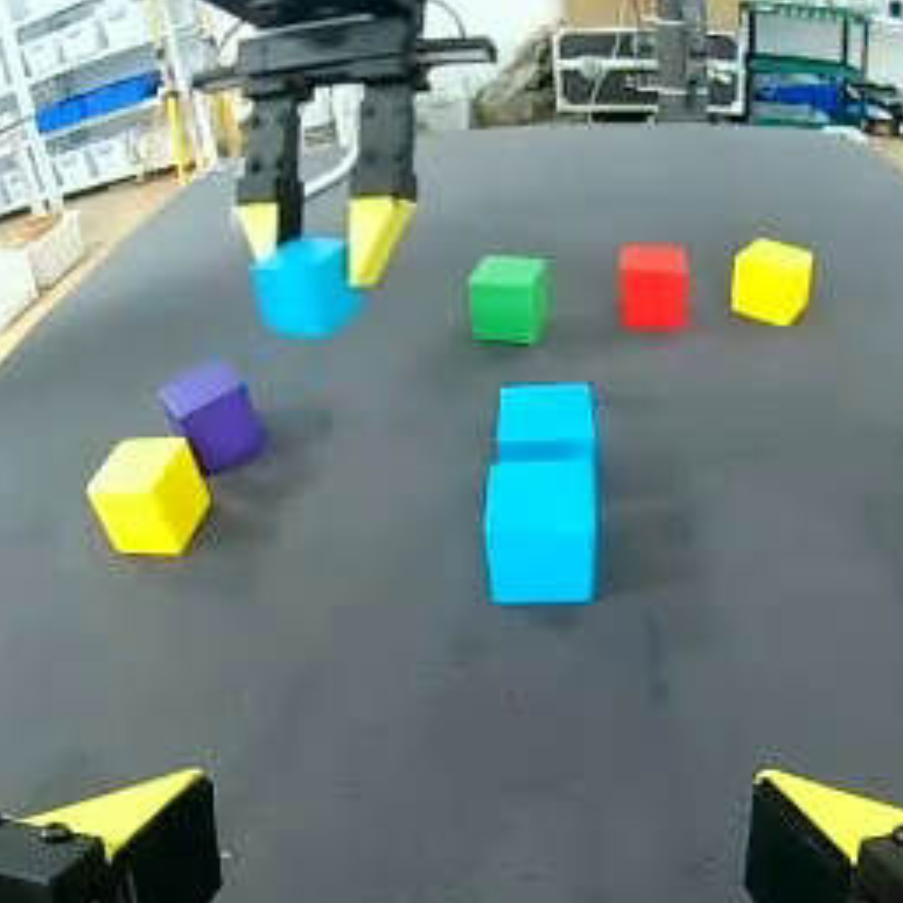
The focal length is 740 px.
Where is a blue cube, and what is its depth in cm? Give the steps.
Pixel: (537, 498)
Edge pixels: (540, 460), (540, 603)
Span in the image = 603 - 460 = 143 px
Actual span ≈ 4.2 cm
Depth = focal length · actual span / span in the image = 740 · 4.2 / 143 = 21.7 cm
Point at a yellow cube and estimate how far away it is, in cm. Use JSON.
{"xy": [148, 495], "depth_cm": 22.6}
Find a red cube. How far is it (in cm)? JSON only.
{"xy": [652, 271], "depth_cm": 31.7}
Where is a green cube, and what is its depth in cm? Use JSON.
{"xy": [505, 285], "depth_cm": 31.5}
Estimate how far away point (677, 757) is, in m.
0.176
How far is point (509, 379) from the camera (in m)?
0.309
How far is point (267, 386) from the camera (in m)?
0.324
